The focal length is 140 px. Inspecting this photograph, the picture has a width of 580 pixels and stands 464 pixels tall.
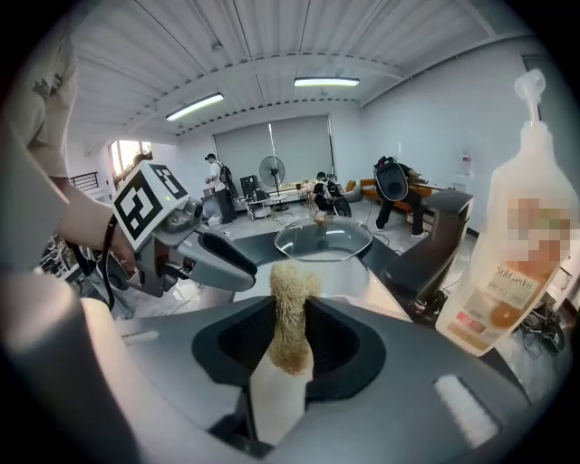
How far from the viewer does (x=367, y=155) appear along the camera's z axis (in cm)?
332.3

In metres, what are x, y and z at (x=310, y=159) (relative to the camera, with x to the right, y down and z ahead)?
(0.509, -1.915, 3.524)

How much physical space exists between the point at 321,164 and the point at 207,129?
339.2 centimetres

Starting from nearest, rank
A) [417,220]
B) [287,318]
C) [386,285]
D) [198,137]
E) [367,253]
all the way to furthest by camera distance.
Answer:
[287,318], [386,285], [367,253], [417,220], [198,137]

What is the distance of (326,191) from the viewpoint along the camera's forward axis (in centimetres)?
237.5

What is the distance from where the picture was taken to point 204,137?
10.033 ft

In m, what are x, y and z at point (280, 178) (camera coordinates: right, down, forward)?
(-0.298, -1.300, 3.411)

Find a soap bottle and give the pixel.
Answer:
[507, 246]

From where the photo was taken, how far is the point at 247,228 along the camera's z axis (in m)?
2.756

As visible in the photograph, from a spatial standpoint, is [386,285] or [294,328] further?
[386,285]

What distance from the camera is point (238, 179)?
3666 mm

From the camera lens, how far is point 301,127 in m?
3.168

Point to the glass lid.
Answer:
[323, 238]

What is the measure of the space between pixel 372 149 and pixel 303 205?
2.426 meters

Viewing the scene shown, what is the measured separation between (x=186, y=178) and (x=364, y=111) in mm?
5533

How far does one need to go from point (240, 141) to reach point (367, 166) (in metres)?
3.650

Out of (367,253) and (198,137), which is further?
(198,137)

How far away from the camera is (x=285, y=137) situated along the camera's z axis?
326.5 cm

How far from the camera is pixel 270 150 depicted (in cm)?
339.6
